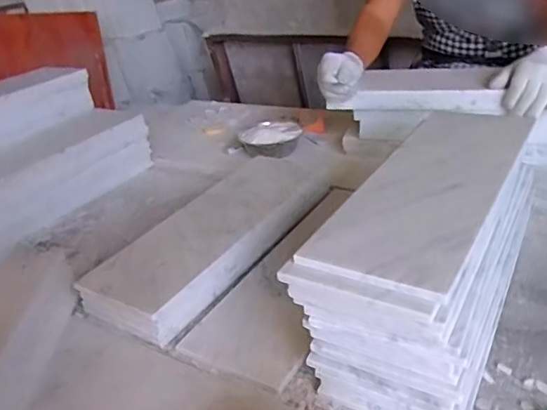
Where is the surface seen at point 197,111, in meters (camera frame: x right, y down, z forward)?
(-0.223, -0.273, 1.516)

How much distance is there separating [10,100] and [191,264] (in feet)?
2.262

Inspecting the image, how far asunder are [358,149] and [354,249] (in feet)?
2.044

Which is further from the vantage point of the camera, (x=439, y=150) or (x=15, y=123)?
(x=15, y=123)

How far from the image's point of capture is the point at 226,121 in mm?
1339

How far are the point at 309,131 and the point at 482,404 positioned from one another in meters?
0.773

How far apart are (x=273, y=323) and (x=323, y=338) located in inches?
5.44

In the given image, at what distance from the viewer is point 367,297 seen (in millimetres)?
471

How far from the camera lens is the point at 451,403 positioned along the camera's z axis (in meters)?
0.484

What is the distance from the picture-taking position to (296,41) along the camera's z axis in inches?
96.66

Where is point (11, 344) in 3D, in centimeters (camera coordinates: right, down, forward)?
(-29.4, 15.6, 57.8)

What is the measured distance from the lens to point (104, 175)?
1.092 meters

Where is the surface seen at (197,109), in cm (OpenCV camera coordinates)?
(-22.4, -28.1, 152.3)

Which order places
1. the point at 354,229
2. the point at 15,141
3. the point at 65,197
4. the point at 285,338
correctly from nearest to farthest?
the point at 354,229 → the point at 285,338 → the point at 65,197 → the point at 15,141

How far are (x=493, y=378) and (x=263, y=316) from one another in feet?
0.919

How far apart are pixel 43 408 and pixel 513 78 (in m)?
0.910

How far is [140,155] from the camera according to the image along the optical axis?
1.165 metres

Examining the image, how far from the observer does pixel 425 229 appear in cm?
53.1

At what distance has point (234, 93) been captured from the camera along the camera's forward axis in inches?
105.10

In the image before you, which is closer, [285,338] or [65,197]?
[285,338]

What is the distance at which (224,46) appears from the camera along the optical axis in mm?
2577

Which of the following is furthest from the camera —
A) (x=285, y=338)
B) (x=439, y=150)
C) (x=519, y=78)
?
(x=519, y=78)

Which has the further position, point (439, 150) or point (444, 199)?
point (439, 150)
